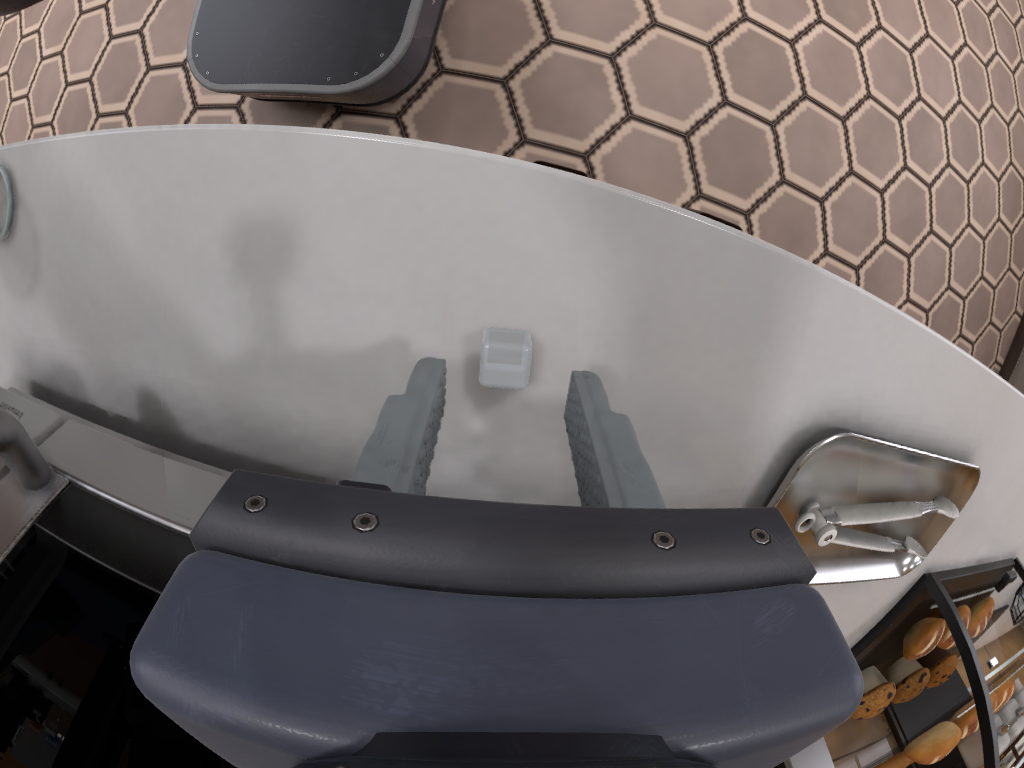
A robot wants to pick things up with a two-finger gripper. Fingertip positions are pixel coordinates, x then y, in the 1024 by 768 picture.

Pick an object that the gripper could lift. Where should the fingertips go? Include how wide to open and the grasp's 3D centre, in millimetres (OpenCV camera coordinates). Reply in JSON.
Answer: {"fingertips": [[873, 454], [887, 414]], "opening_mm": 32, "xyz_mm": [244, 34, 224]}

